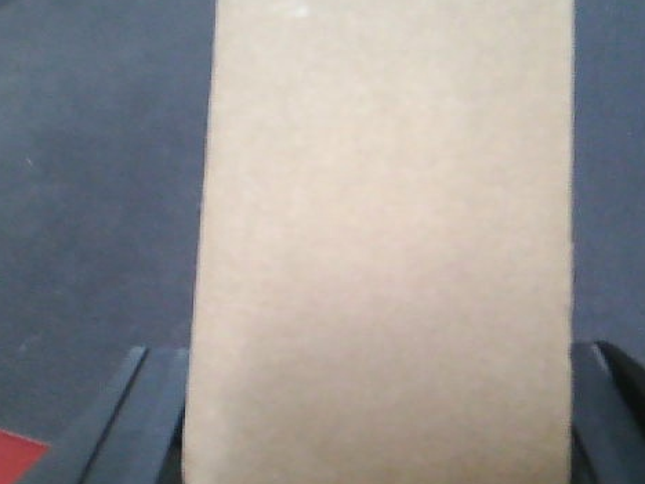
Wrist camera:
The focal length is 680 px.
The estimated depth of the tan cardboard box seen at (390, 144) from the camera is 8.0 cm.
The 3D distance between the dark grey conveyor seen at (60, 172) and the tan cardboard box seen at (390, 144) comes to 51.3 cm.
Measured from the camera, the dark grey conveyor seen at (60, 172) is 54.5 cm away.
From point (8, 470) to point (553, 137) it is 37.9 cm.
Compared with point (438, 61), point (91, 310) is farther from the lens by 36.8 cm.
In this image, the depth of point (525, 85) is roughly 8.0 cm.
